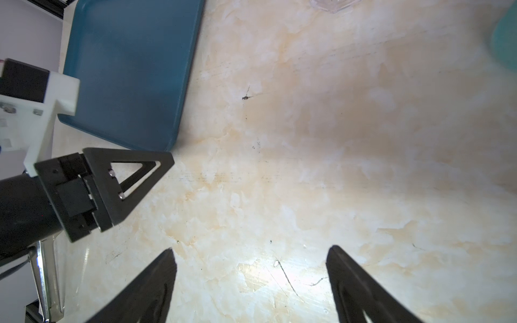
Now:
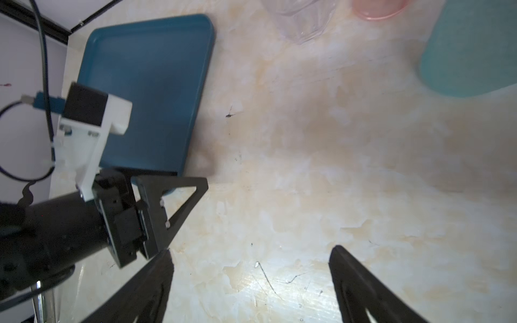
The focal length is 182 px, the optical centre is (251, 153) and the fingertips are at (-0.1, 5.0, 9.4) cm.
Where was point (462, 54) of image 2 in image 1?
out of view
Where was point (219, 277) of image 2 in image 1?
[233, 274]
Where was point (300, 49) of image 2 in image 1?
[334, 19]
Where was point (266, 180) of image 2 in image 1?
[290, 171]
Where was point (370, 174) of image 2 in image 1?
[418, 168]
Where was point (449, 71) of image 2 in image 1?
out of view
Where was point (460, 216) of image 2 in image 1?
out of view
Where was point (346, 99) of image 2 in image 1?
[390, 79]
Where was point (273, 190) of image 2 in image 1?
[297, 183]
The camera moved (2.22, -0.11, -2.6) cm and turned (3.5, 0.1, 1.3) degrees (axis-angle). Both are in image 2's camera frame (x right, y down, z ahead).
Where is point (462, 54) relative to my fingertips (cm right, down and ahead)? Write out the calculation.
Match in image 1: out of view, so can't triangulate
Depth by eye ~ 11.0 cm
Right of the camera ~ 12.8 cm
Down from the camera ~ -5.6 cm
Offset = (right, down, depth) - fingertips = (12.8, -5.6, 11.0) - (-0.1, 5.0, 9.4) = (12.9, -10.6, 1.6) cm
Is that point where the fingertips would close? no
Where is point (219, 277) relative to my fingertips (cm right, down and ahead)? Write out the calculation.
Match in image 1: (233, 274)
Lens distortion: small
With the camera's turn undone = (233, 274) rotated by (-3.5, -0.1, -1.3) degrees = (235, 291)
Shift in x = 235 - 219 = 16 px
Pixels from centre = 235 - 251 = -16 px
Depth = (focal length * move right - pixels from centre * move ahead) / shift = (182 * 2.22 - (-16) * (-2.6)) / 16 = (404.04 - 41.6) / 16 = 362.44 / 16 = 22.7 cm
Right of the camera ~ -4.0 cm
Down from the camera ~ 14.6 cm
Offset = (right, down, depth) - fingertips = (-4.0, 14.6, 22.7) - (-0.1, 5.0, 9.4) = (-3.9, 9.6, 13.3) cm
Is that point where the fingertips would close? no
